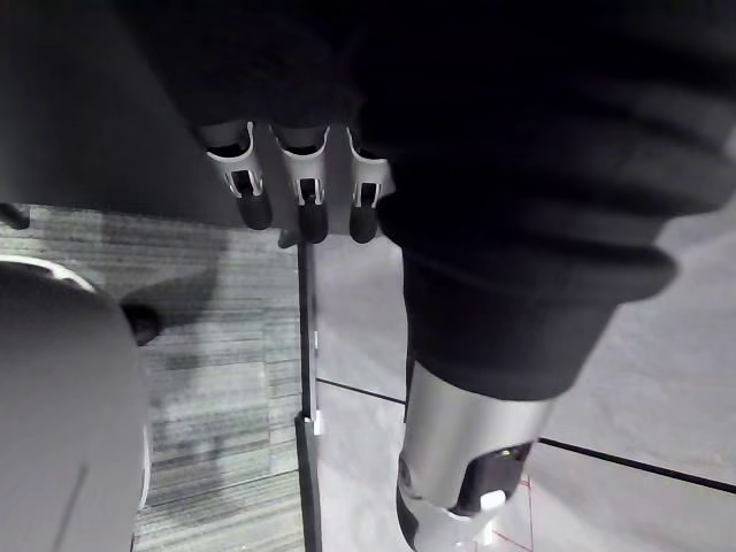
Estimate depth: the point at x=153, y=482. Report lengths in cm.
54.3 cm.

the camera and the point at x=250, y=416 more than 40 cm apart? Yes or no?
Yes.

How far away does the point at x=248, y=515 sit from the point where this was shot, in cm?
61.5 cm.

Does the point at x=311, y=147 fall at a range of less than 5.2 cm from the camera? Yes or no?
No.

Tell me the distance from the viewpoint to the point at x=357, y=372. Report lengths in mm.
526 mm.

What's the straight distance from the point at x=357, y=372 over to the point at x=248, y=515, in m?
0.351 m.

